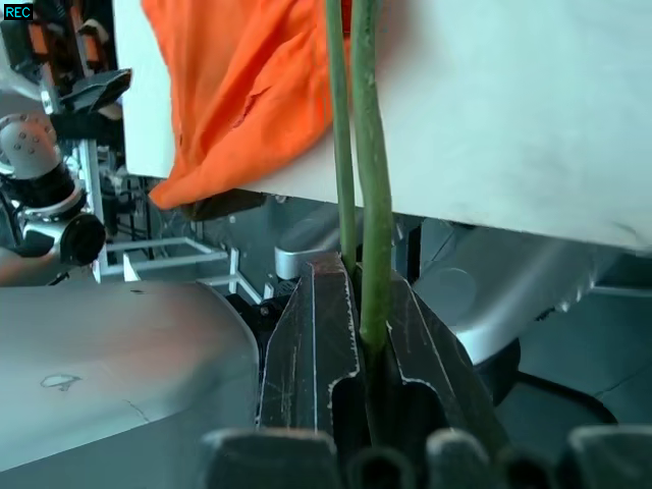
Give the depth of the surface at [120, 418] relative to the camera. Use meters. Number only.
0.219
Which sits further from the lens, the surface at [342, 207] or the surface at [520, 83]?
surface at [520, 83]
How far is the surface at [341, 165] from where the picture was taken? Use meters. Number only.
0.089
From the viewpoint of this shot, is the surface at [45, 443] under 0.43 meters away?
yes
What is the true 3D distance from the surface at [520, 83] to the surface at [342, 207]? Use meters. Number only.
0.104
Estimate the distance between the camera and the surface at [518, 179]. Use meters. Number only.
0.154
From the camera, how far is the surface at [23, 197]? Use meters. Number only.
0.416
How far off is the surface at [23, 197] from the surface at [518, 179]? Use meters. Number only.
0.470
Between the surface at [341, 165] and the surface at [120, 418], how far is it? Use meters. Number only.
0.208
